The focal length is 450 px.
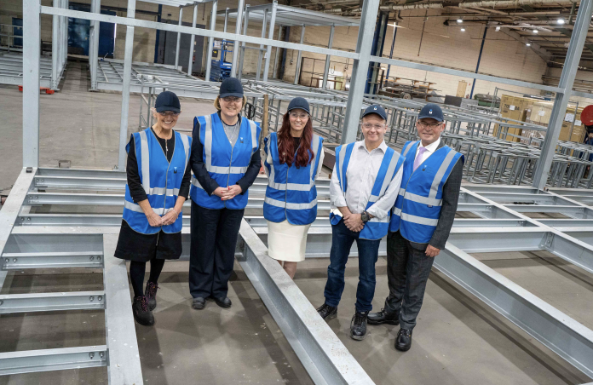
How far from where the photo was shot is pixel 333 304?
3273mm

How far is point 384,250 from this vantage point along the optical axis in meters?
4.31

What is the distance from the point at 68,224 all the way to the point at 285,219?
1.95 meters

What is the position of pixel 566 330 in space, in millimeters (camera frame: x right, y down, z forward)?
(1753, 900, 2934)

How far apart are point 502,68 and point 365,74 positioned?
28808mm

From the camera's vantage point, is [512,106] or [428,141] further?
[512,106]

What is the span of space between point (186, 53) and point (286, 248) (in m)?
17.8

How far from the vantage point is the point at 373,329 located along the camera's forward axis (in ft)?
11.1

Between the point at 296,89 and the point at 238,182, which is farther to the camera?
the point at 296,89

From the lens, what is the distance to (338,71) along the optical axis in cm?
2627

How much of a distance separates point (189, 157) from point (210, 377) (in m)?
1.33

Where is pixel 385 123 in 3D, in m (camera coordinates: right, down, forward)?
(0.58, -0.45, 2.94)

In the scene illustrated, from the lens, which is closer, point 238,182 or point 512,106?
point 238,182

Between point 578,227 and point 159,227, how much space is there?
15.3 feet

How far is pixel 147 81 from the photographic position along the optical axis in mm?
7414

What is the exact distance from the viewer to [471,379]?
301 centimetres

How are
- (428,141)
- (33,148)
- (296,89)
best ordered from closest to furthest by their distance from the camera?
(428,141), (33,148), (296,89)

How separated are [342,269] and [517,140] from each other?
36.3 feet

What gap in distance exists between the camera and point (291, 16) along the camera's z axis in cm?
1358

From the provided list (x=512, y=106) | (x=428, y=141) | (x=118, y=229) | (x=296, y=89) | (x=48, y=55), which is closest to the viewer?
(x=428, y=141)

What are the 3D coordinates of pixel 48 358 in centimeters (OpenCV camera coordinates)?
(-118, 79, 215)

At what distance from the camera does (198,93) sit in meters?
7.52

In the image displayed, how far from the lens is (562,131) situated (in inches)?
450
